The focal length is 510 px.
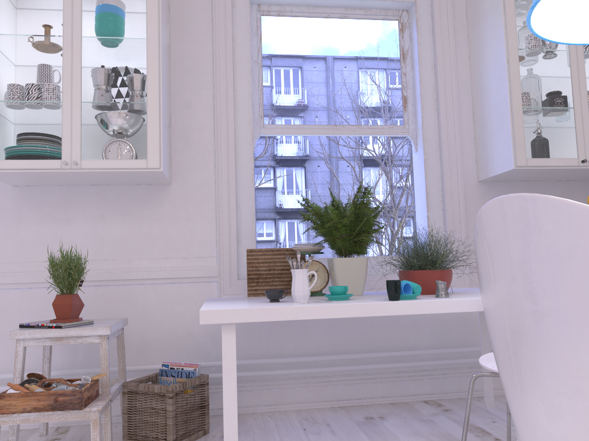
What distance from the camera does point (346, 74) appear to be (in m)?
3.17

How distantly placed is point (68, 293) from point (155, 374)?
22.5 inches

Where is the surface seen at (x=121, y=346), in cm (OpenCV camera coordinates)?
(-84, 61, 247)

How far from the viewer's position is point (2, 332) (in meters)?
2.62

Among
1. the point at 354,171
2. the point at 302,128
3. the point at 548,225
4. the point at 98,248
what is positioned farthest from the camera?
the point at 354,171

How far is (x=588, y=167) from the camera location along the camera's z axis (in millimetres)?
2736

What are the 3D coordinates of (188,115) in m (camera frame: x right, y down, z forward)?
(-0.59, -0.59, 2.86)

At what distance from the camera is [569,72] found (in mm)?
2764

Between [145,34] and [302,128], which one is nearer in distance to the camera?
[145,34]

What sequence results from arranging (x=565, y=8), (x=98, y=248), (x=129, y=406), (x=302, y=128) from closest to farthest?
1. (x=565, y=8)
2. (x=129, y=406)
3. (x=98, y=248)
4. (x=302, y=128)

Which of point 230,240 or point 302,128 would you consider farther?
point 302,128

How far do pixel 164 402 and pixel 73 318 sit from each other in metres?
0.54

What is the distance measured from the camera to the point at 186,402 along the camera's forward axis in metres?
2.26

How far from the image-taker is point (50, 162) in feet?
7.72

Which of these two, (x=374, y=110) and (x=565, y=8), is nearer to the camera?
(x=565, y=8)

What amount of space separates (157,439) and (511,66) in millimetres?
2533

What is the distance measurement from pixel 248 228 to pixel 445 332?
4.20 feet

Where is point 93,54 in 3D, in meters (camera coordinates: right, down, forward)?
(-0.96, -0.79, 2.43)

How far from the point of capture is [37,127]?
2.36 metres

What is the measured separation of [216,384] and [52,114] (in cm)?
159

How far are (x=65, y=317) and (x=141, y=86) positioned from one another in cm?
112

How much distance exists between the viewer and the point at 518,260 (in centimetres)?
64

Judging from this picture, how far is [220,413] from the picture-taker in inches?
105
